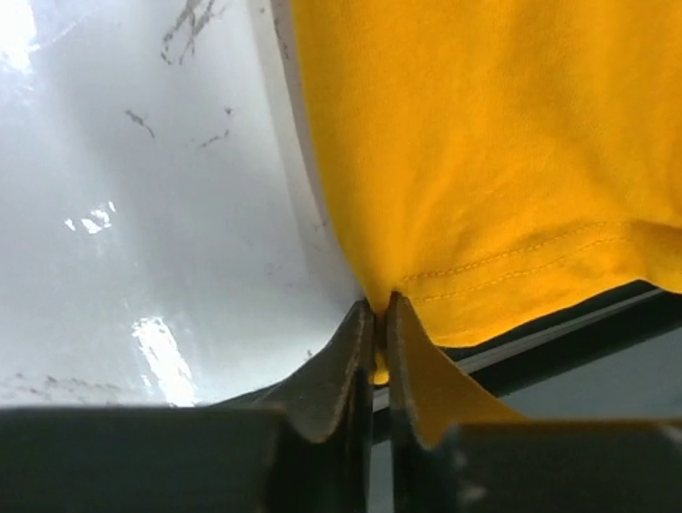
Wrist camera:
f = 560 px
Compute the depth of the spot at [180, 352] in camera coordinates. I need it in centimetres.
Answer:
Around 14.0 centimetres.
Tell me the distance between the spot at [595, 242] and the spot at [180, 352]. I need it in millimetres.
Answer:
Straight line: 116 millimetres.
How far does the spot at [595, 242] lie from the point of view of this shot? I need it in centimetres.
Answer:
It's roughly 15.3 centimetres from the lens.
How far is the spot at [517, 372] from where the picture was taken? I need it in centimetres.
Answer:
Maybe 19.1 centimetres.
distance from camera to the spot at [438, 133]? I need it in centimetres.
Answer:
12.3 centimetres.
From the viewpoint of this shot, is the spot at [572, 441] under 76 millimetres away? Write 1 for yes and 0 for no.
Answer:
1
